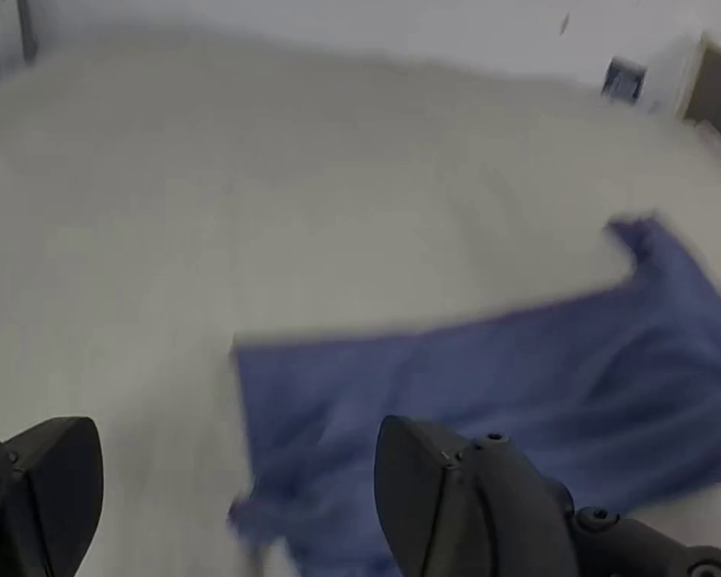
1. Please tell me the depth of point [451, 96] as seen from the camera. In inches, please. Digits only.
32.1
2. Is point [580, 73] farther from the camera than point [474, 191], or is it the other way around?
point [580, 73]
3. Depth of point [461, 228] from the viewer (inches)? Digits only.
18.4
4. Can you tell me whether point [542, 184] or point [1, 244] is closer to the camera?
point [1, 244]
